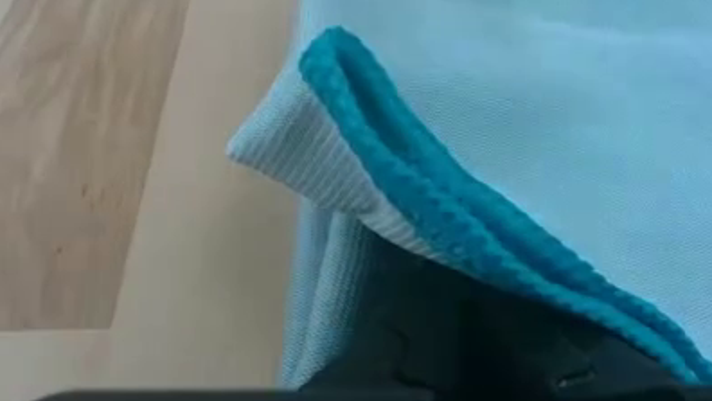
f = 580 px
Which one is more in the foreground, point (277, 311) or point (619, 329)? point (619, 329)
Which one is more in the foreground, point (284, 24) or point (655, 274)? point (655, 274)
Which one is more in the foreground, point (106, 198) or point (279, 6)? point (106, 198)
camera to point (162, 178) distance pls approx. 12.4 cm
